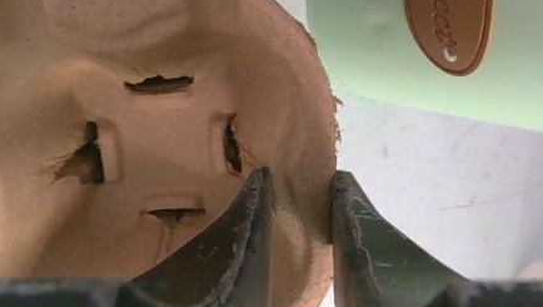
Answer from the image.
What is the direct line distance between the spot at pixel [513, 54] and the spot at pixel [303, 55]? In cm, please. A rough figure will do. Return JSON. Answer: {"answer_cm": 8}
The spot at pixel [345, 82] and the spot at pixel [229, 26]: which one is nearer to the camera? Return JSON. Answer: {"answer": "spot at pixel [229, 26]"}
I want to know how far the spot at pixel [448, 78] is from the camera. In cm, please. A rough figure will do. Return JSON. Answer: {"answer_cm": 19}
